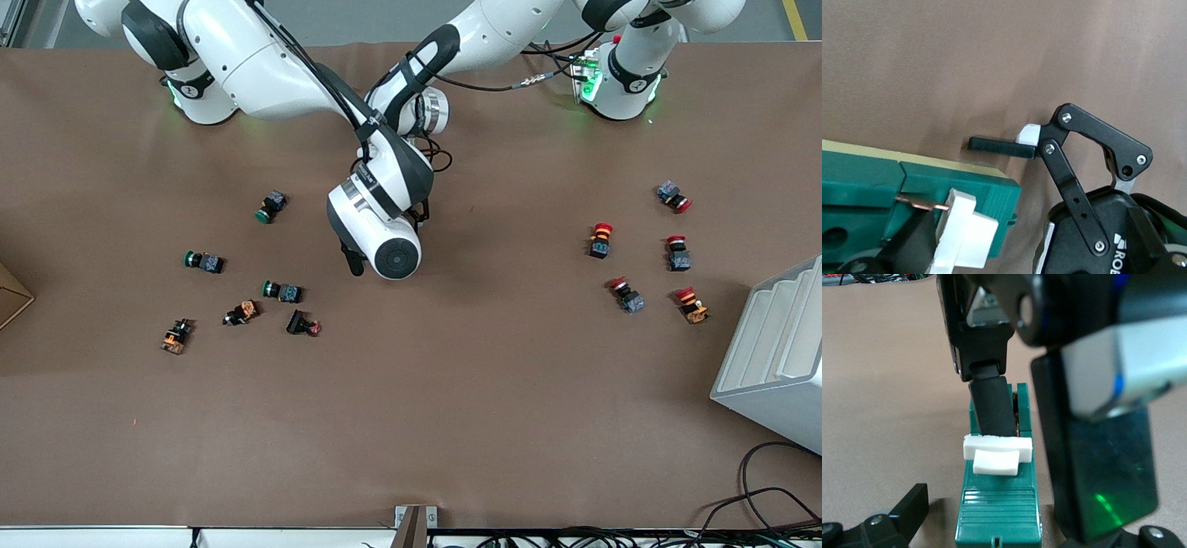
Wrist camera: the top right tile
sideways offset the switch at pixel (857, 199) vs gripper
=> Left by 6.3 centimetres
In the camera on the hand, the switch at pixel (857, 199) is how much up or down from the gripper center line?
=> Up by 2.5 centimetres
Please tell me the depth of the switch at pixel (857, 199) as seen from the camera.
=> 12.2 centimetres
